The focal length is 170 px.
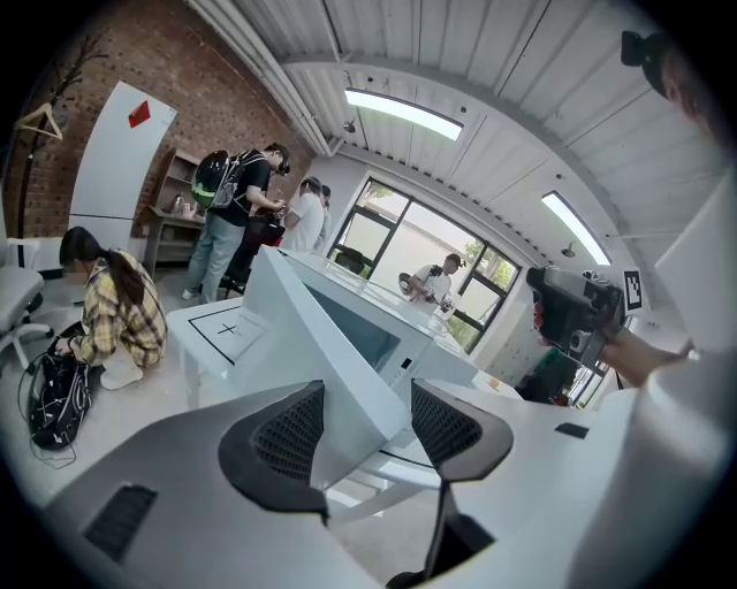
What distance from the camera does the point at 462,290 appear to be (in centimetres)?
322.0

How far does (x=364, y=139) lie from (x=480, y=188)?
212.4 centimetres

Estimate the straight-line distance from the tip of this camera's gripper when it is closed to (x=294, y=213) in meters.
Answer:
1.46

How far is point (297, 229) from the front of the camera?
1293 millimetres

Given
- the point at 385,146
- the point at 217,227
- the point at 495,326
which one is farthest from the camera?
the point at 495,326

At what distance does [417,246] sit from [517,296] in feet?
7.43

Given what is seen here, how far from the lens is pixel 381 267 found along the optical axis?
3.39m

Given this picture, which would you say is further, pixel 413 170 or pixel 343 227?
pixel 343 227

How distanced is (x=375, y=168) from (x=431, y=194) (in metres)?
1.17

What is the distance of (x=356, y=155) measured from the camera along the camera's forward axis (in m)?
2.78

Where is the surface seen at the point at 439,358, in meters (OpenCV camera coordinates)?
(0.125, 0.111, 0.288)

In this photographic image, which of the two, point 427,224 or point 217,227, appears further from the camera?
point 427,224

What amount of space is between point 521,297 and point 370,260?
10.354 ft

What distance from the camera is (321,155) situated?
9.674 ft

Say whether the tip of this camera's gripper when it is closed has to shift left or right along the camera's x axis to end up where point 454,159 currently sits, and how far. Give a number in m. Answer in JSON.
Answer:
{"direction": "right", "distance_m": 1.191}

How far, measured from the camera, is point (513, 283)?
2.99 m

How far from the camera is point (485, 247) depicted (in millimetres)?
2993

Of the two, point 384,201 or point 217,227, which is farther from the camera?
point 384,201

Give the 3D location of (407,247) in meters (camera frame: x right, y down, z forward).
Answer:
(0.741, -0.949, 3.270)

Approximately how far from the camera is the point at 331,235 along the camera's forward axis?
324.8 cm

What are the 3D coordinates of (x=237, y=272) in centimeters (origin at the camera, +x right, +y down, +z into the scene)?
(-138.3, -25.8, 156.9)

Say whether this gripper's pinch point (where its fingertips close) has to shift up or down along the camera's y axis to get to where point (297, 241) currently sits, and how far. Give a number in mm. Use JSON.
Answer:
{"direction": "up", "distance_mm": 506}

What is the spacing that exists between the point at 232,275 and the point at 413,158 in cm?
312.2

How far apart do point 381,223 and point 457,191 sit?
1.54 m

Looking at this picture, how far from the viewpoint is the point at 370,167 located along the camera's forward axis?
113.67 inches

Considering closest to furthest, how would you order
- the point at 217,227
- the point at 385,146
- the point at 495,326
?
the point at 217,227 < the point at 385,146 < the point at 495,326

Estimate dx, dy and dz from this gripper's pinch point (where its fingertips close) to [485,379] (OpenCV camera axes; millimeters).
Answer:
(993, 660, 1138)
